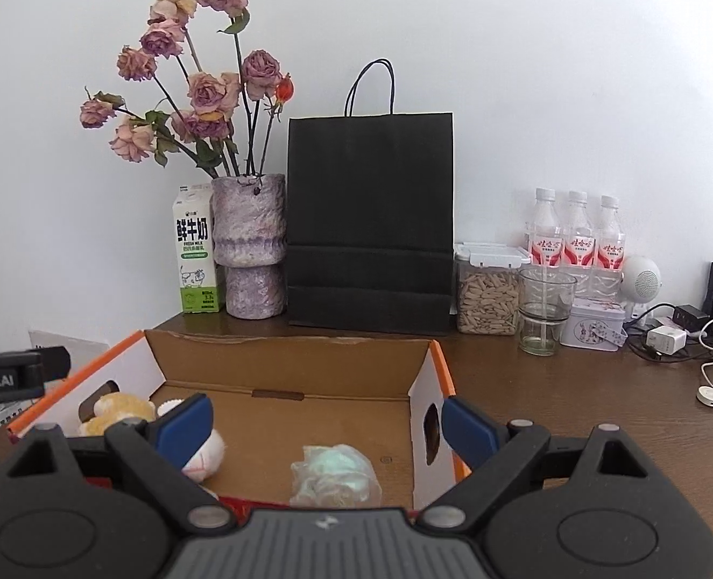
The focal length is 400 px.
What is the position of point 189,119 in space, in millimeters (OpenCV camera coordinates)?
(-233, -244, 497)

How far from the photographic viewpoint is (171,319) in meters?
0.670

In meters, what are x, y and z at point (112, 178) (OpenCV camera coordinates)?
(-0.563, -0.266, 0.785)

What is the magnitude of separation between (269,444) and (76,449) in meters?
0.293

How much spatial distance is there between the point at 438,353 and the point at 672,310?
0.590 m

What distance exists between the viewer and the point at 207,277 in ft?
2.264

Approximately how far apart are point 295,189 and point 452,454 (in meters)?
0.475

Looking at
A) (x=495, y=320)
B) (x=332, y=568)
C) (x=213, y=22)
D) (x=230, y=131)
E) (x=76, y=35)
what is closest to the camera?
(x=332, y=568)

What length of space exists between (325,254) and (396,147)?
0.195m

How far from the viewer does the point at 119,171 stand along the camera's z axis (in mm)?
776

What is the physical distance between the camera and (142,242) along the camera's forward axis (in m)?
0.810

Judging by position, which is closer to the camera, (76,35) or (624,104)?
(624,104)

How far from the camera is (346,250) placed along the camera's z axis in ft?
1.991

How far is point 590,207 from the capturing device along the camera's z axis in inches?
23.92

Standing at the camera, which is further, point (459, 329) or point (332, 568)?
point (459, 329)

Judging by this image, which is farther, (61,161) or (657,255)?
(61,161)

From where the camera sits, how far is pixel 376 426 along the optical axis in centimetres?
37.4

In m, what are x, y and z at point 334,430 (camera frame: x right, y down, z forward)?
(-0.020, 0.135, 0.367)

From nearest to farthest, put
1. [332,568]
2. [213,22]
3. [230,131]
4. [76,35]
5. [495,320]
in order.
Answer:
[332,568] → [230,131] → [495,320] → [213,22] → [76,35]

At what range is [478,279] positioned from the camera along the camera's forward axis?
57.9 centimetres

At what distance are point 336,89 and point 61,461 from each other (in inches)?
27.83

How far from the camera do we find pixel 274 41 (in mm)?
641

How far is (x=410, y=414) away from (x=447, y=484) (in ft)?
0.562
